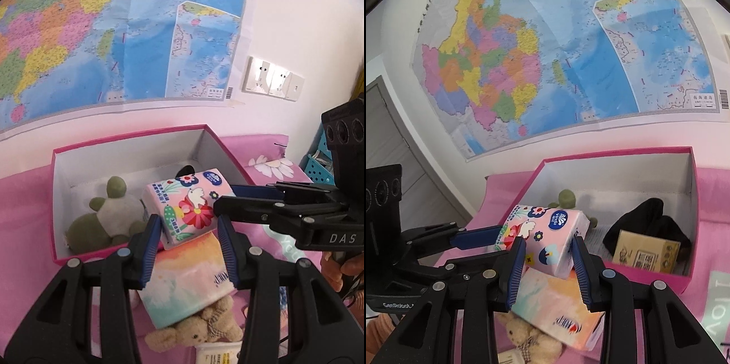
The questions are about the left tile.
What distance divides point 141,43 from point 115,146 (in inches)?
6.83

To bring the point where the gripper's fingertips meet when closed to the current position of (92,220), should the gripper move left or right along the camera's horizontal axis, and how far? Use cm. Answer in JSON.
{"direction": "left", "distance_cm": 12.0}

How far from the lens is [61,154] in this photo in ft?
0.723

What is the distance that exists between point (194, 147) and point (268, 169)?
0.226m

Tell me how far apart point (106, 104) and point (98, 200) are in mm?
155

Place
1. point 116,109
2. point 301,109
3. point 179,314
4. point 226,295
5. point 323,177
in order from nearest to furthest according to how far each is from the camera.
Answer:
point 179,314
point 226,295
point 116,109
point 301,109
point 323,177

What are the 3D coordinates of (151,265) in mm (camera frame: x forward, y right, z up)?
(80, -16, -43)

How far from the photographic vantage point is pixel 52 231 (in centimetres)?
14.8

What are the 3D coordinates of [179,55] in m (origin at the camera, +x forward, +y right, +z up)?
(0.230, -0.006, 0.209)

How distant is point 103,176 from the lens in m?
0.301

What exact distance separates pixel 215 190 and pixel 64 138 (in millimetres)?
275

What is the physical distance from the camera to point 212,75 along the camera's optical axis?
0.912 feet

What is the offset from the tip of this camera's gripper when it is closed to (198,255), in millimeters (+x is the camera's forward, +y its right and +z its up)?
(63, 14, -59)

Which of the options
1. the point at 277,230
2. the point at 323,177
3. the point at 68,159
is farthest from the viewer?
the point at 323,177

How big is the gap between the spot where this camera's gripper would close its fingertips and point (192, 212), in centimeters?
1.4

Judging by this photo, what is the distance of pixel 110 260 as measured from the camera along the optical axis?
0.068 meters

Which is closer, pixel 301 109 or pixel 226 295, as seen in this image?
pixel 226 295

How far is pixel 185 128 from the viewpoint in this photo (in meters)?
0.300

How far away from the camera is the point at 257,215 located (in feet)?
0.346

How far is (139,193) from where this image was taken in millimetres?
304

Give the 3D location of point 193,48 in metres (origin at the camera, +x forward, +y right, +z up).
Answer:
(0.227, 0.018, 0.226)

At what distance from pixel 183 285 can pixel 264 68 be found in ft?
1.417

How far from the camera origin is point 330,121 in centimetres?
11.5

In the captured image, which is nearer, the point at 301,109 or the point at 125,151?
the point at 125,151

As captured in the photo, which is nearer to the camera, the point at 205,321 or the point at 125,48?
the point at 205,321

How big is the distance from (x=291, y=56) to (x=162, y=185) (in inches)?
18.47

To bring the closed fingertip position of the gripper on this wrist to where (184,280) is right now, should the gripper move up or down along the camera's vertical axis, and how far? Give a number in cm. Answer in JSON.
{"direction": "down", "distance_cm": 7.9}
